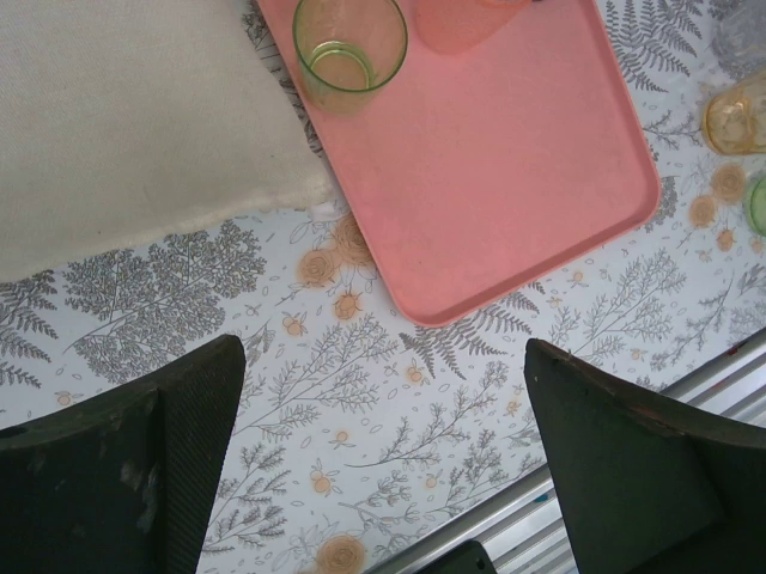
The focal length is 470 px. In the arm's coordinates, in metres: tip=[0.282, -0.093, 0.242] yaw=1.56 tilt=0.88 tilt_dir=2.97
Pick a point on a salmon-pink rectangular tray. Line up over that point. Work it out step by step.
Salmon-pink rectangular tray: at (498, 160)
Where the gripper would land: (330, 309)
Offset right in the image ≈ 0.142 m
Offset up in the image ≈ 0.127 m
Image right, in the arm's axes = (cos(yaw), sin(yaw)) = (cos(1.56), sin(1.56)) = (0.011, 1.000)
Image up, in the arm's axes = (-sin(yaw), cos(yaw)) = (-1.000, 0.011)
Move = offset right * image right + offset up * image up = 0.142 * (0.011, 1.000) + 0.127 * (-1.000, 0.011) = (-0.125, 0.143) m
New position = tip + move = (0.282, -0.093) + (-0.125, 0.143) = (0.157, 0.050) m
Distance to move = sqrt((-0.125)^2 + 0.143^2) = 0.190 m
Lined up before moving (within 0.02 m)? 0.190 >= 0.02, so no
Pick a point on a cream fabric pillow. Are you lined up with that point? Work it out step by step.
Cream fabric pillow: at (147, 124)
Where the gripper would land: (330, 309)
Offset right in the image ≈ -0.103 m
Offset up in the image ≈ 0.102 m
Image right, in the arm's axes = (cos(yaw), sin(yaw)) = (cos(1.56), sin(1.56)) = (0.011, 1.000)
Image up, in the arm's axes = (-sin(yaw), cos(yaw)) = (-1.000, 0.011)
Move = offset right * image right + offset up * image up = -0.103 * (0.011, 1.000) + 0.102 * (-1.000, 0.011) = (-0.103, -0.102) m
New position = tip + move = (0.282, -0.093) + (-0.103, -0.102) = (0.179, -0.195) m
Distance to move = sqrt((-0.103)^2 + (-0.102)^2) = 0.145 m
Lined up (within 0.02 m)? 0.145 >= 0.02, so no
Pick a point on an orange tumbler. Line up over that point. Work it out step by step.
Orange tumbler: at (450, 24)
Where the gripper would land: (330, 309)
Offset right in the image ≈ 0.080 m
Offset up in the image ≈ 0.206 m
Image right, in the arm's axes = (cos(yaw), sin(yaw)) = (cos(1.56), sin(1.56)) = (0.011, 1.000)
Image up, in the arm's axes = (-sin(yaw), cos(yaw)) = (-1.000, 0.011)
Move = offset right * image right + offset up * image up = 0.080 * (0.011, 1.000) + 0.206 * (-1.000, 0.011) = (-0.205, 0.082) m
New position = tip + move = (0.282, -0.093) + (-0.205, 0.082) = (0.077, -0.011) m
Distance to move = sqrt((-0.205)^2 + 0.082^2) = 0.221 m
Lined up before moving (within 0.02 m)? 0.221 >= 0.02, so no
